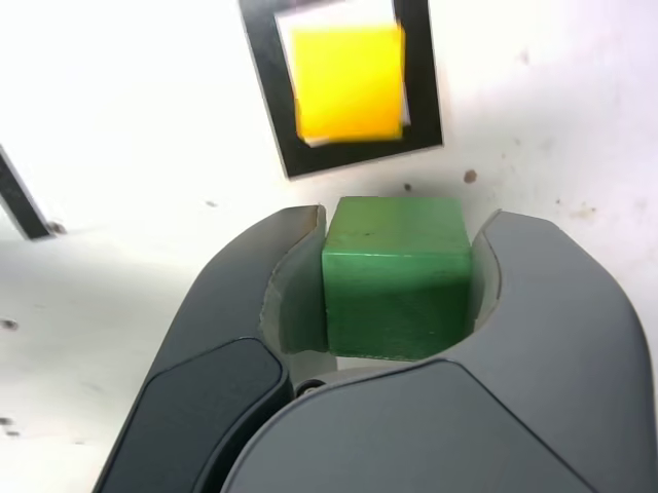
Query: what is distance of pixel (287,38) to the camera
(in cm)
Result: 21.6
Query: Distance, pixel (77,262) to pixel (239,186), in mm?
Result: 133
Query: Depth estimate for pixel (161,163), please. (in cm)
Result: 24.9
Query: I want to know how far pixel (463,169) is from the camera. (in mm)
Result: 245
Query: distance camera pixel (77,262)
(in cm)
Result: 28.2
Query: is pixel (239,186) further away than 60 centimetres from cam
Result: nope
